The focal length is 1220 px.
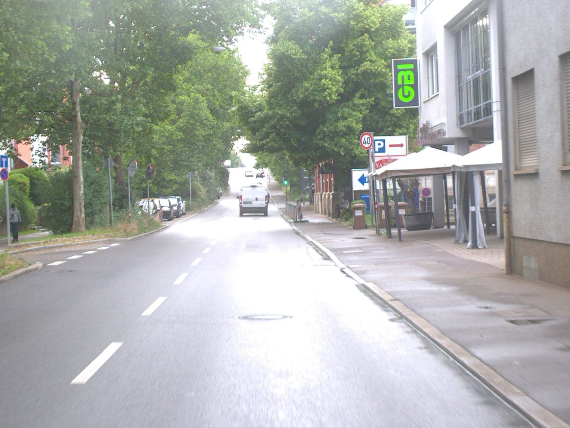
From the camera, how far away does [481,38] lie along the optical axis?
36.2 m

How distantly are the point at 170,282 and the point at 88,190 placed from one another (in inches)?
1011

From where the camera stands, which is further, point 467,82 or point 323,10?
point 323,10

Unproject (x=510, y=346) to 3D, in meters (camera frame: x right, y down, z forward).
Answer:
(2.13, 1.24, 11.52)

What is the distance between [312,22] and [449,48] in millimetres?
22339

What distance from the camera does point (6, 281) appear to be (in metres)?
22.0

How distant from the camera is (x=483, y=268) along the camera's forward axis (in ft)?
75.7

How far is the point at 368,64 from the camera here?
61518mm

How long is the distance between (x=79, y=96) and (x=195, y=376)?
37.4 m

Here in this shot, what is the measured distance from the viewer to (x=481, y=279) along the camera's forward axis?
19.9 meters

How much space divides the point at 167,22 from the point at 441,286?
3661 cm

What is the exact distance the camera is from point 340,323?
47.4 feet

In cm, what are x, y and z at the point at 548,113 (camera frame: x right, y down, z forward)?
(400, -151, 1853)

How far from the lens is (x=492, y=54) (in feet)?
114

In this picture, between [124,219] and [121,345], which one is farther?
[124,219]

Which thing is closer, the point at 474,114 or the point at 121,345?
the point at 121,345

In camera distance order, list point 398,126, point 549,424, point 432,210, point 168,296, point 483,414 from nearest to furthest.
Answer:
point 549,424 < point 483,414 < point 168,296 < point 432,210 < point 398,126

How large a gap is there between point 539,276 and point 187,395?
11515 millimetres

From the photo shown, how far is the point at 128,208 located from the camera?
57.8 m

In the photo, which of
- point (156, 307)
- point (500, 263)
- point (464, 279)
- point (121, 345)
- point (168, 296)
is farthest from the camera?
point (500, 263)

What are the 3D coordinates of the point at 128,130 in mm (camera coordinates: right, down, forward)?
(-7211, -3808, 56154)

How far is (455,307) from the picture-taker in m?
15.5

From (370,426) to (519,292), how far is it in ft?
31.6
